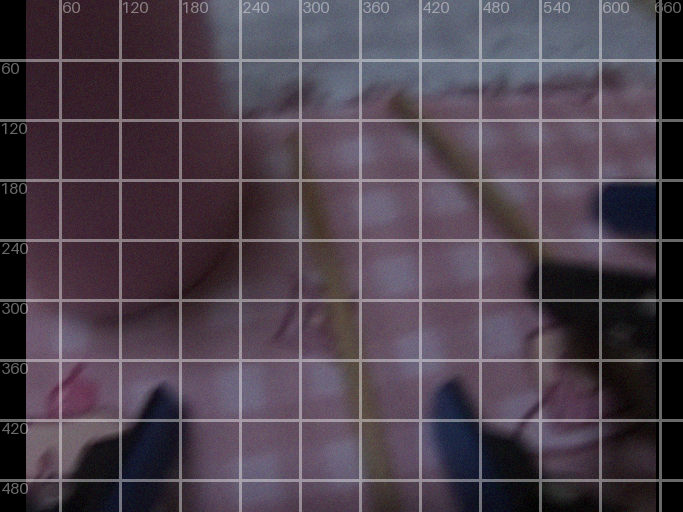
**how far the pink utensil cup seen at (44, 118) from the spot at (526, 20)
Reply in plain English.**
Straight-line distance, the pink utensil cup seen at (44, 118) to the spot at (526, 20): 0.228 metres.

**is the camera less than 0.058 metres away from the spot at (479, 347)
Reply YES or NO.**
NO.

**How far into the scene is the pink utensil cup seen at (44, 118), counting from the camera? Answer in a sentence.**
The pink utensil cup seen at (44, 118) appears at a camera distance of 0.069 metres.

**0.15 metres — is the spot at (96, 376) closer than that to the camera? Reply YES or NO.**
YES.

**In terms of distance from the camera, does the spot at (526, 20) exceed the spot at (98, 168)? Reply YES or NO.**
YES.

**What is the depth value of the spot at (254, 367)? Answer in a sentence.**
The spot at (254, 367) appears at a camera distance of 0.125 metres.

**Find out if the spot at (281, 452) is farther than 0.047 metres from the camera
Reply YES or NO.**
YES.

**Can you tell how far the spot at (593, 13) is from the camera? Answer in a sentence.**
The distance from the camera to the spot at (593, 13) is 0.234 metres.

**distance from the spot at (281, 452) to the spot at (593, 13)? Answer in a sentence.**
The segment joining the spot at (281, 452) and the spot at (593, 13) has a length of 0.277 metres.

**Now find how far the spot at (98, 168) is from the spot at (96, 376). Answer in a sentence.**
Between the spot at (96, 376) and the spot at (98, 168), the distance is 0.065 metres.

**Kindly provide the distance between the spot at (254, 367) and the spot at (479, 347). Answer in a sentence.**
As the crow flies, the spot at (254, 367) to the spot at (479, 347) is 0.062 metres.

